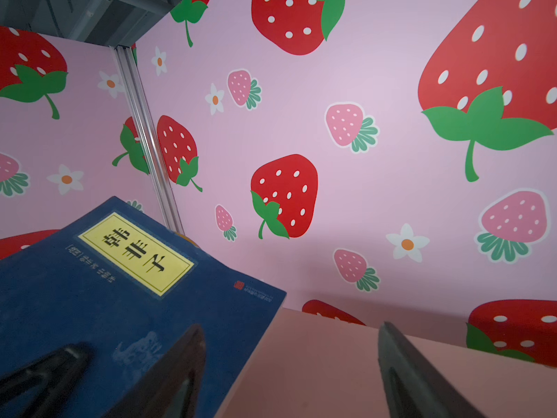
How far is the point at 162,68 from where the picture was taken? 24.5 in
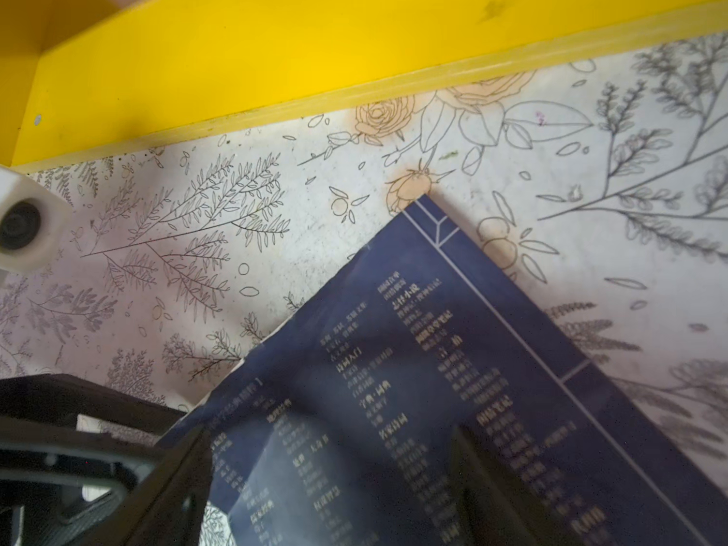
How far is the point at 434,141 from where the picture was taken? 5.1 in
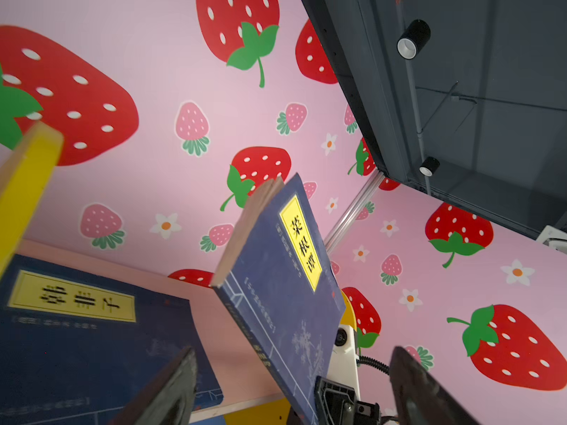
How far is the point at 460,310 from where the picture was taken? 23.9 in
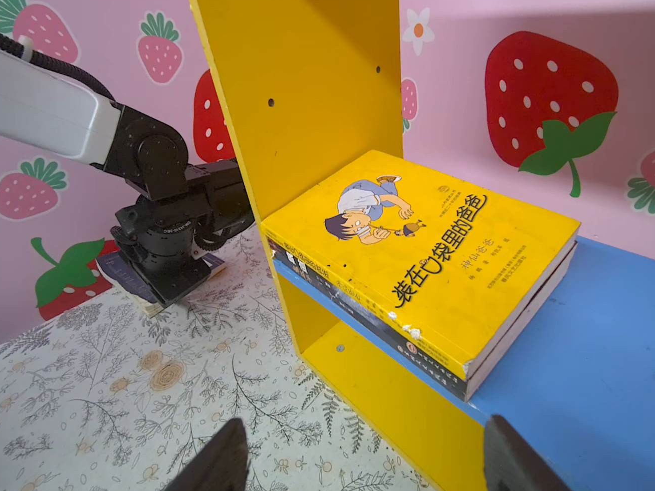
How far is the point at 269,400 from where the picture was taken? 14.9 in
